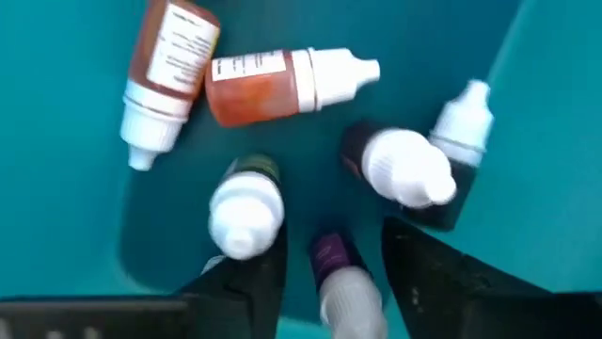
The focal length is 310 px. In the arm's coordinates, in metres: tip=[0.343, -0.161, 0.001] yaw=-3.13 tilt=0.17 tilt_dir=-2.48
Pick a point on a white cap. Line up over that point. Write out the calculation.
White cap: pixel (246, 209)
Where the gripper would land: (331, 225)
Gap right in the picture ≈ -0.028 m
Gap up in the picture ≈ 0.021 m
Picture right, in the arm's axes = (cos(yaw), sin(yaw)) = (cos(-3.13), sin(-3.13)) = (-1.000, -0.012)
Picture up, in the arm's axes = (-sin(yaw), cos(yaw)) = (0.012, -1.000)
Move = gap right * picture right + gap up * picture up = -0.028 * (-1.000, -0.012) + 0.021 * (0.012, -1.000) = (0.028, -0.021) m
Goal = tip + move = (0.343, -0.161) + (0.028, -0.021) = (0.371, -0.182) m
Distance to move = sqrt(0.028^2 + (-0.021)^2) = 0.035 m
Lined up already (within 0.02 m)? 0.035 >= 0.02, so no
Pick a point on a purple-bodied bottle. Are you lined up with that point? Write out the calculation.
Purple-bodied bottle: pixel (340, 277)
Where the gripper would land: (331, 225)
Gap right in the picture ≈ -0.004 m
Gap up in the picture ≈ -0.003 m
Picture right, in the arm's axes = (cos(yaw), sin(yaw)) = (cos(-3.13), sin(-3.13)) = (-1.000, -0.012)
Picture up, in the arm's axes = (-sin(yaw), cos(yaw)) = (0.012, -1.000)
Move = gap right * picture right + gap up * picture up = -0.004 * (-1.000, -0.012) + (-0.003) * (0.012, -1.000) = (0.004, 0.003) m
Goal = tip + move = (0.343, -0.161) + (0.004, 0.003) = (0.347, -0.158) m
Distance to move = sqrt(0.004^2 + 0.003^2) = 0.005 m
Lined up (within 0.02 m)? 0.005 < 0.02, so yes
